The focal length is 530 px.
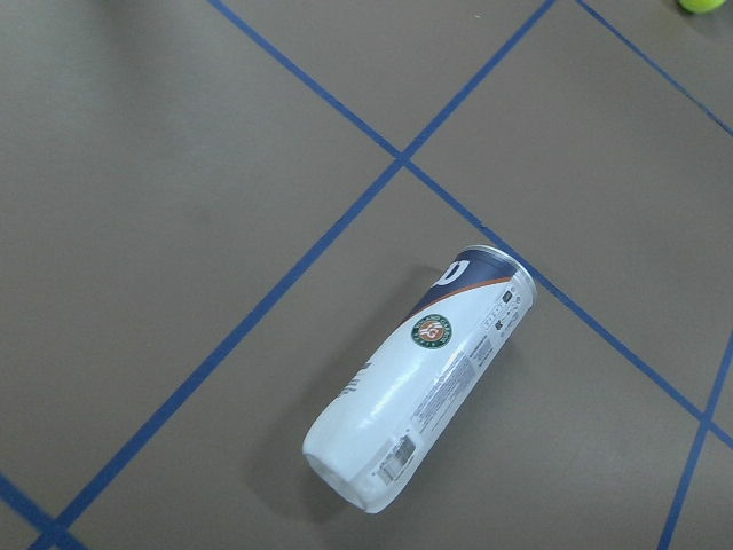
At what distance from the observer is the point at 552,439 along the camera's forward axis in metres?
0.455

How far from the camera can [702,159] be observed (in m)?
0.644

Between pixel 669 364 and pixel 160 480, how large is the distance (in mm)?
470

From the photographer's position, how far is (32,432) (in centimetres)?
35.7

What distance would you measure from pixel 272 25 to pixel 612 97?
40.2 cm

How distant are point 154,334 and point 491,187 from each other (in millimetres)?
348

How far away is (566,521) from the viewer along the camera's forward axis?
436 millimetres

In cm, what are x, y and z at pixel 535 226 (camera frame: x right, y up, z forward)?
(17.1, 5.2, 53.9)

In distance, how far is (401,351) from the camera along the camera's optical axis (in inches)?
14.88

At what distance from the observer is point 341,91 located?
1.714ft

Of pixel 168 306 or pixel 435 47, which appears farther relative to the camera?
pixel 435 47

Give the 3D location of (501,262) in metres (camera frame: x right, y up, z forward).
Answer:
(0.105, 0.011, 0.413)

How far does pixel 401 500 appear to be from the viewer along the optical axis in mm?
410

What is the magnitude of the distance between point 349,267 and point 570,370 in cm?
22.2

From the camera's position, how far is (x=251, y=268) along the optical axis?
442 mm

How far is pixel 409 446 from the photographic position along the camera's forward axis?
1.145 ft

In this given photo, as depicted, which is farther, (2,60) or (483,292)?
(2,60)

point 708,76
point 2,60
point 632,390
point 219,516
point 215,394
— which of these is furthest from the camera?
point 708,76

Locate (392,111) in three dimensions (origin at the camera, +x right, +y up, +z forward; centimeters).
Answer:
(2.6, 16.6, 53.4)

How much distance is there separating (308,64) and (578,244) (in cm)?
32.6

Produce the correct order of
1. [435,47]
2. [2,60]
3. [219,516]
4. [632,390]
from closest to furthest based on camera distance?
[219,516] → [2,60] → [632,390] → [435,47]

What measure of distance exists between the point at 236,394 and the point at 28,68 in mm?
317

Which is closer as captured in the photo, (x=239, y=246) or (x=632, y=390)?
(x=239, y=246)
